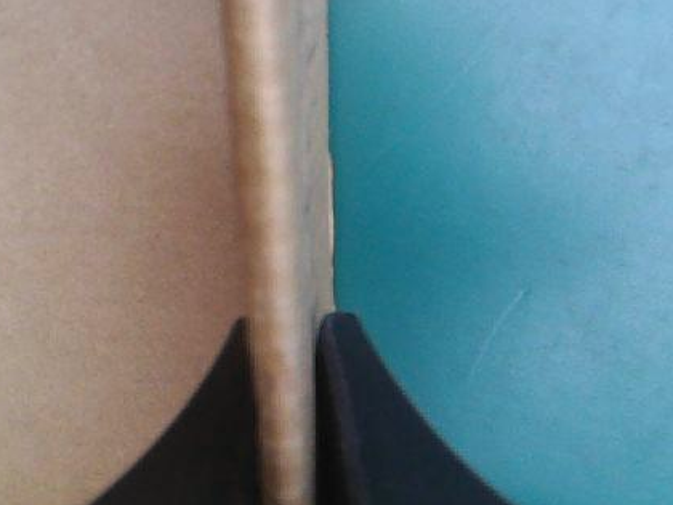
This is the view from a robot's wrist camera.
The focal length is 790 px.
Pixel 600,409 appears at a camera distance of 17.5 cm.
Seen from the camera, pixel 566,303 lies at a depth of 17.0 cm.
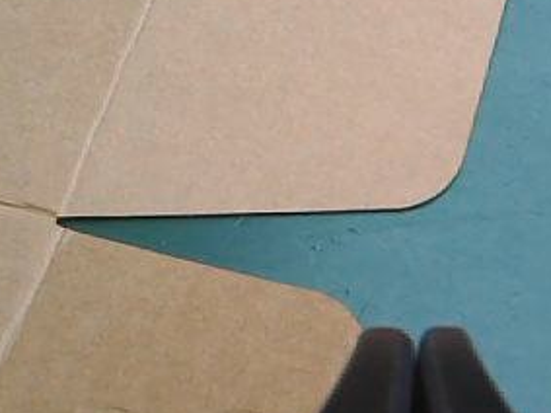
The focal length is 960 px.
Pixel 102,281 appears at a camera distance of 24.9 cm.
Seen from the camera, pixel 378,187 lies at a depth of 25.4 cm.
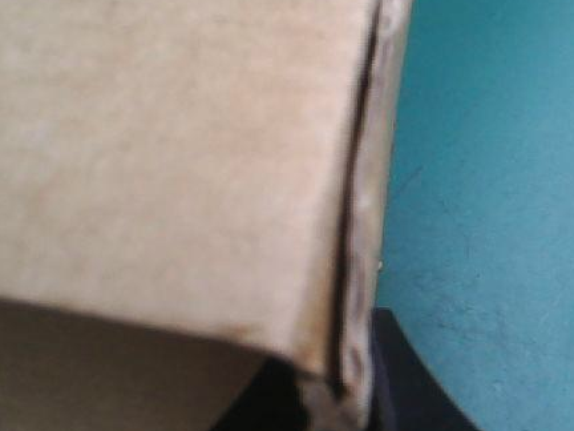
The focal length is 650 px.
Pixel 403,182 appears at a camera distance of 26.4 cm.
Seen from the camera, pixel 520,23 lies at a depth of 28.6 cm.
